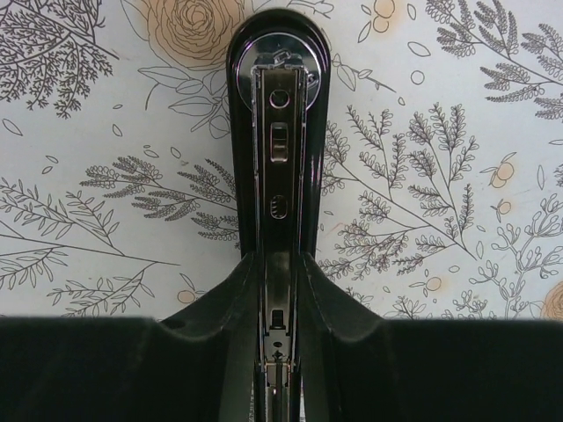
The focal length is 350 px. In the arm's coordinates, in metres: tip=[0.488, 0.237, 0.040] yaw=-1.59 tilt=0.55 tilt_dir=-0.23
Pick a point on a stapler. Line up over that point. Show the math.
Stapler: pixel (276, 334)
Where the gripper would land: (278, 259)
Error right in the image ≈ -0.002 m
Error up in the image ≈ -0.027 m
Image right, in the arm's axes = (cos(yaw), sin(yaw)) = (cos(-1.59), sin(-1.59)) = (-0.019, -1.000)
Image up, in the arm's axes = (-sin(yaw), cos(yaw)) = (1.000, -0.019)
Move = error right × image right + error up × image up = -0.002 × (-0.019, -1.000) + (-0.027) × (1.000, -0.019) = (-0.027, 0.003) m
New position = tip + move = (0.488, 0.237) + (-0.027, 0.003) = (0.461, 0.240) m
Length of the move = √((-0.027)² + 0.003²) = 0.027 m
Lined up before the move (within 0.02 m)? 0.027 ≥ 0.02, so no
